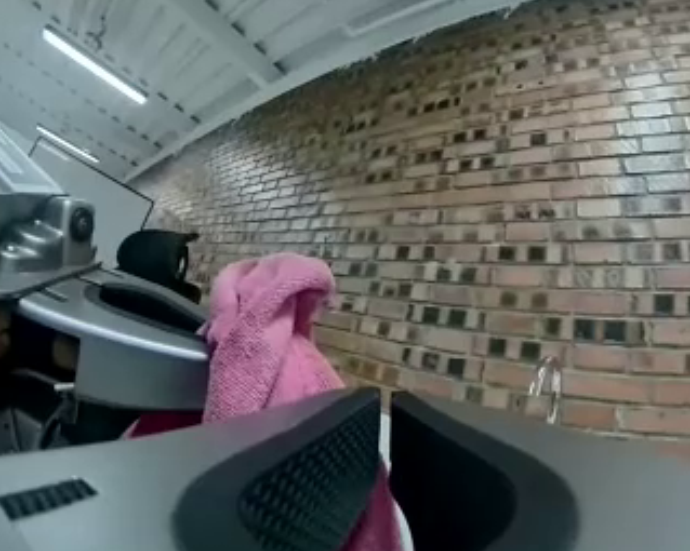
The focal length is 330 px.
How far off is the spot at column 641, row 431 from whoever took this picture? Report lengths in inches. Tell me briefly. It's 19.0 inches away.
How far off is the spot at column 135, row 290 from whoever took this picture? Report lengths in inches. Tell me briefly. I'd say 6.4 inches.
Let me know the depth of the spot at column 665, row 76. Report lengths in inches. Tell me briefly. Looks like 22.4 inches.
